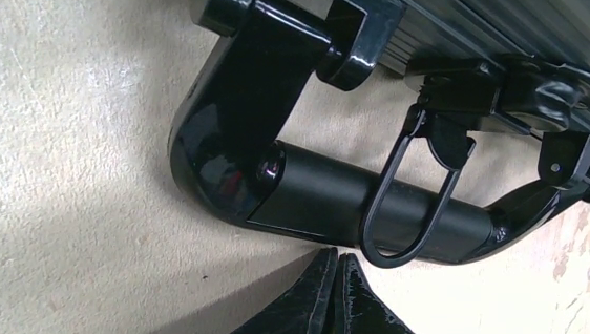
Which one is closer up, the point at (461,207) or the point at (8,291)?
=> The point at (8,291), by the look of it.
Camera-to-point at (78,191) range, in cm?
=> I'd say 11.4 cm.
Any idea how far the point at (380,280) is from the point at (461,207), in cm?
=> About 4.1 cm, straight-line.
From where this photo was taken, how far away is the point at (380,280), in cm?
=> Looks like 16.5 cm.
